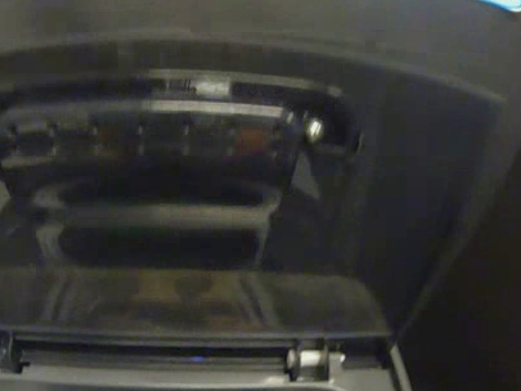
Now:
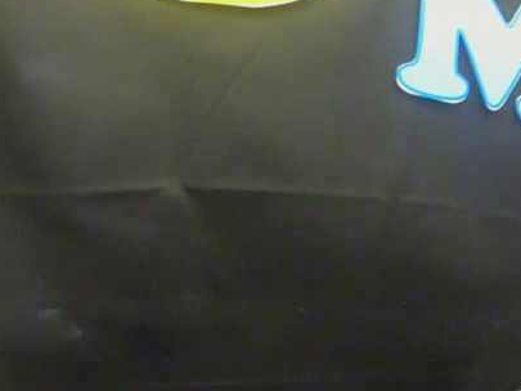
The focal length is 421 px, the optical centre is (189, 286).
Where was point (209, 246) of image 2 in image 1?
hidden
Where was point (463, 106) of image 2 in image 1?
out of view
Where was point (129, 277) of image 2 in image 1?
hidden
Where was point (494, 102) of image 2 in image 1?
out of view
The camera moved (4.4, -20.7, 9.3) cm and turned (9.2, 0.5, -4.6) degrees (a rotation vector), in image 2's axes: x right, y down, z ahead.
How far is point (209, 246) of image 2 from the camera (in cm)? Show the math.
In image 1: hidden, so can't triangulate
Depth ≈ 56.8 cm
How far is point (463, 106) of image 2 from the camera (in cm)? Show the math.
In image 1: out of view, so can't triangulate
Depth ≈ 46.5 cm
